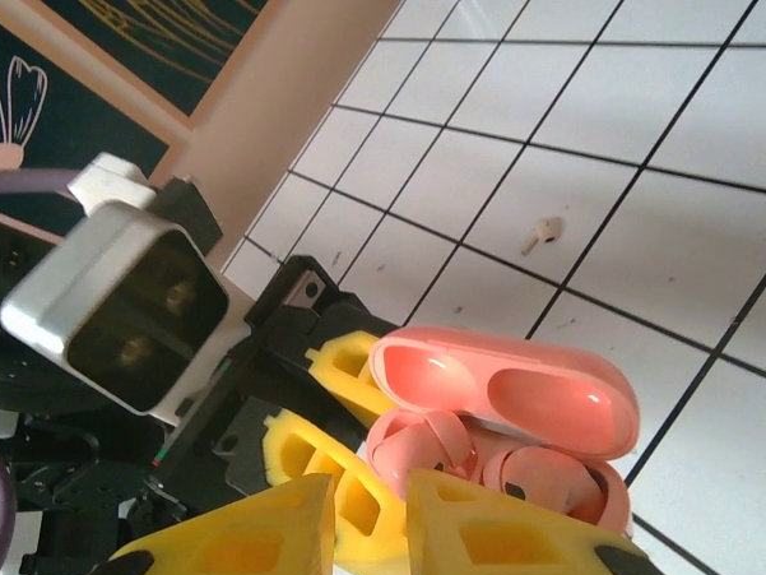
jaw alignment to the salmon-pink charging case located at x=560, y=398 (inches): right 1.5; up 0.5
